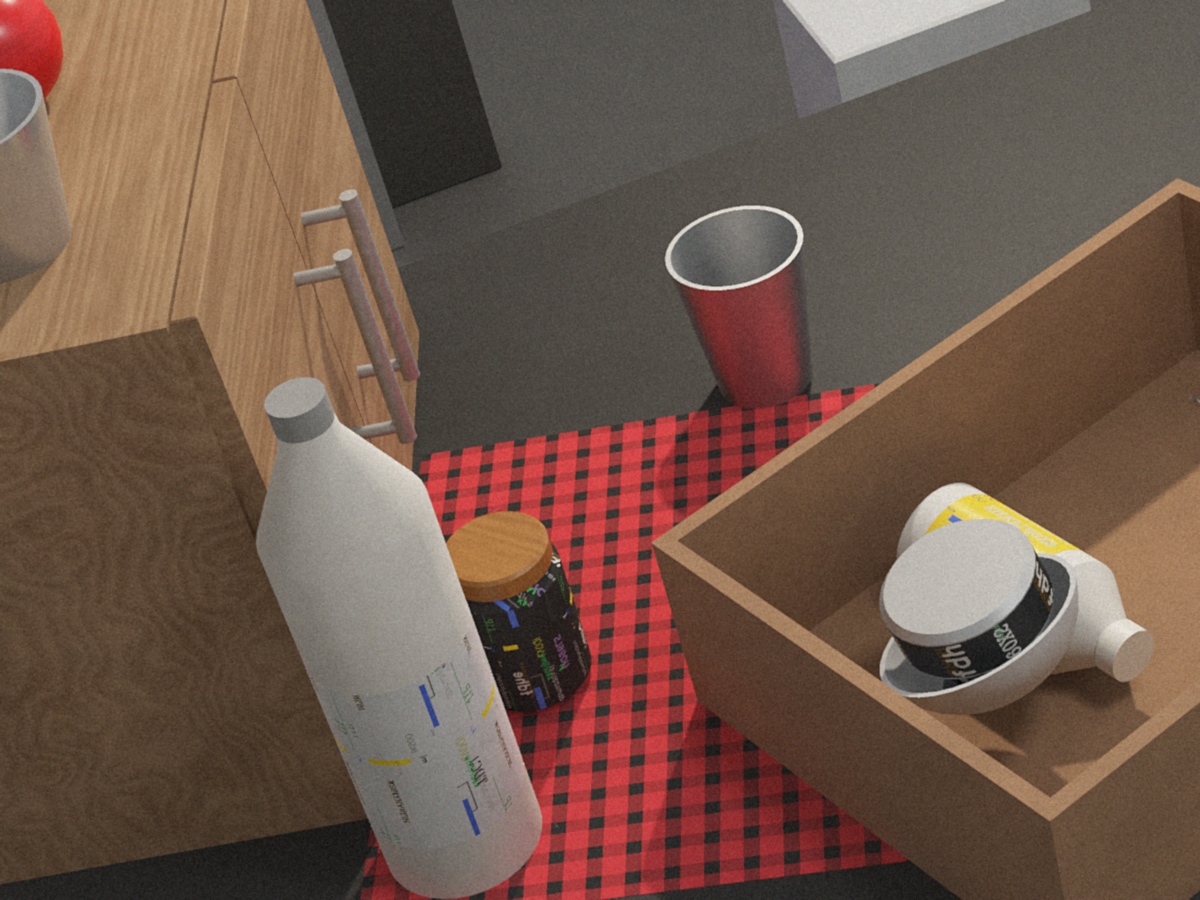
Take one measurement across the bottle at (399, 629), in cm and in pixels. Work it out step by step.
True span ≈ 8.6 cm
Edges: (306, 667), (466, 603)
Span in the image = sqrt((466 - 306)^2 + (667 - 603)^2) = 172 px
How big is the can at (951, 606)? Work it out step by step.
True span ≈ 8.4 cm
Edges: (895, 641), (1037, 555)
Span in the image = sqrt((1037 - 895)^2 + (641 - 555)^2) = 166 px
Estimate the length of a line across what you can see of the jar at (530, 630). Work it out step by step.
True span ≈ 11.4 cm
Edges: (489, 514), (557, 703)
Span in the image = sqrt((557 - 489)^2 + (703 - 514)^2) = 201 px
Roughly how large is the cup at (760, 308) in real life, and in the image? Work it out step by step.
True span ≈ 12.5 cm
Edges: (718, 211), (797, 394)
Span in the image = sqrt((797 - 718)^2 + (394 - 211)^2) = 199 px
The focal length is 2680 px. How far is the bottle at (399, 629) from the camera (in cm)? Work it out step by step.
Distance from the camera = focal length * true span / span in the image = 2680 * 8.6 / 172 = 134.0 cm
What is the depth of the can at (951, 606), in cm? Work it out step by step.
Distance from the camera = focal length * true span / span in the image = 2680 * 8.4 / 166 = 135.6 cm
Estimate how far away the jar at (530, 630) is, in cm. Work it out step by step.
Distance from the camera = focal length * true span / span in the image = 2680 * 11.4 / 201 = 152.0 cm
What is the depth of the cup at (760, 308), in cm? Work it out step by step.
Distance from the camera = focal length * true span / span in the image = 2680 * 12.5 / 199 = 168.3 cm
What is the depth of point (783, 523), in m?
1.47
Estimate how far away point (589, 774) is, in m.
1.47
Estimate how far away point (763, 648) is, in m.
1.38
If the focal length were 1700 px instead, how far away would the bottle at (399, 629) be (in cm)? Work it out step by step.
Distance from the camera = focal length * true span / span in the image = 1700 * 8.6 / 172 = 85.0 cm
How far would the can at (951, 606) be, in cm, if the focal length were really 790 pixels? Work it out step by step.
Distance from the camera = focal length * true span / span in the image = 790 * 8.4 / 166 = 40.0 cm
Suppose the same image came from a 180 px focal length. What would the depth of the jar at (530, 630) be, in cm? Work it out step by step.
Distance from the camera = focal length * true span / span in the image = 180 * 11.4 / 201 = 10.2 cm
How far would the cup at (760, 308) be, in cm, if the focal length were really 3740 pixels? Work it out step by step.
Distance from the camera = focal length * true span / span in the image = 3740 * 12.5 / 199 = 234.9 cm
